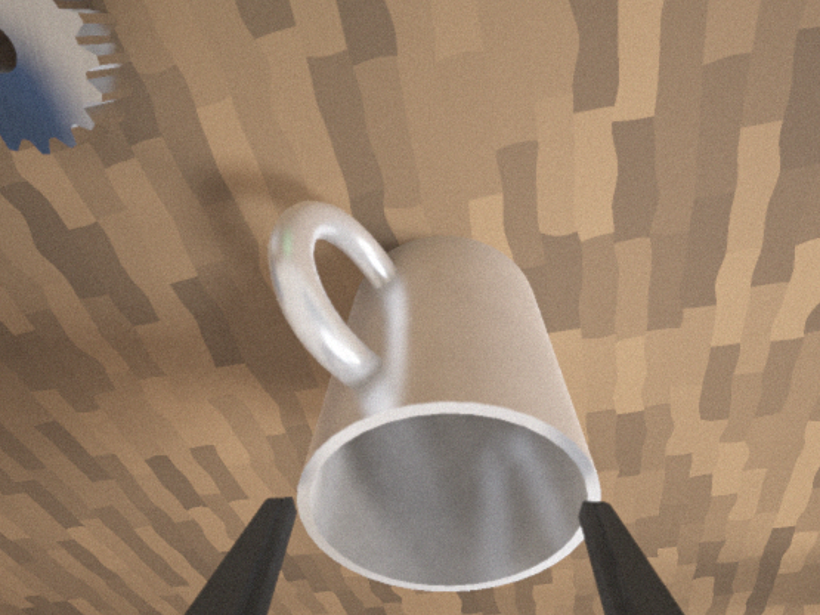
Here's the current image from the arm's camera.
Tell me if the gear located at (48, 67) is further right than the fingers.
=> No.
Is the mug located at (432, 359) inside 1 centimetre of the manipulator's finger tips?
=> No.
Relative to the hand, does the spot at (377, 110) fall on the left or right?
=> Left.
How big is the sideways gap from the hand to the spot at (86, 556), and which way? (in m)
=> 0.21 metres left.
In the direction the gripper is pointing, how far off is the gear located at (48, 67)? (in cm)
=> 8 centimetres.
